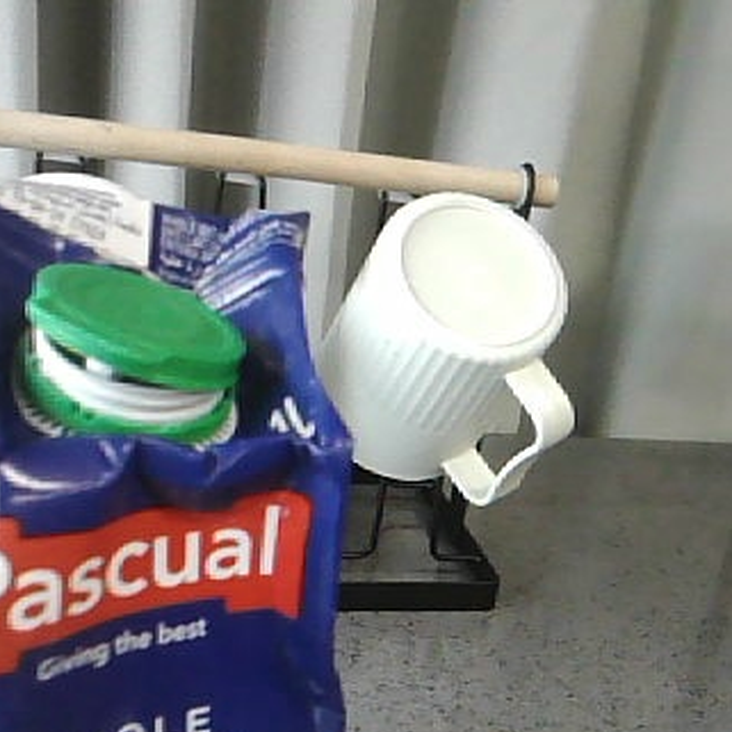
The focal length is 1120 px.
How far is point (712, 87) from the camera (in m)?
0.628
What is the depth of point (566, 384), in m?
0.729
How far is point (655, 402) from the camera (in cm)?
71.6
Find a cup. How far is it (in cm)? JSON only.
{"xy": [448, 320], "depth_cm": 40.0}
